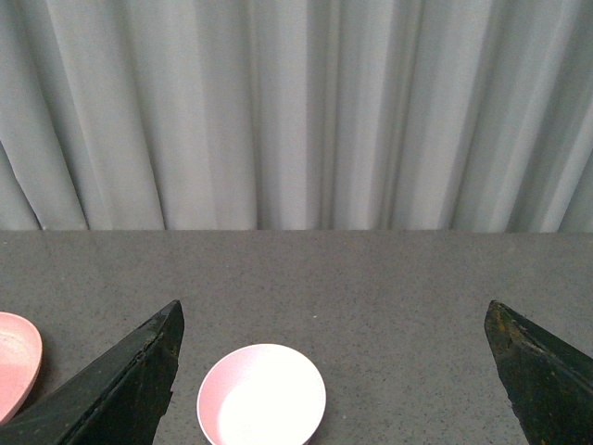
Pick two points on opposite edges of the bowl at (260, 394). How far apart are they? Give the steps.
Real span: about 12.7 cm
Edges: (198, 394), (326, 394)
Apparent span = 326 - 198 = 128 px
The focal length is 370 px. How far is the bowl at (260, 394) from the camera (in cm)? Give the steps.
Depth = focal length * real span / apparent span = 370 * 12.7 / 128 = 36.7 cm
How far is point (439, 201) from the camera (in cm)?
69.2
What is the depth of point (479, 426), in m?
0.369
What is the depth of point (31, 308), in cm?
51.6
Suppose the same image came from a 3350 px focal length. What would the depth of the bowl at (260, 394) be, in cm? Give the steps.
Depth = focal length * real span / apparent span = 3350 * 12.7 / 128 = 332.4 cm
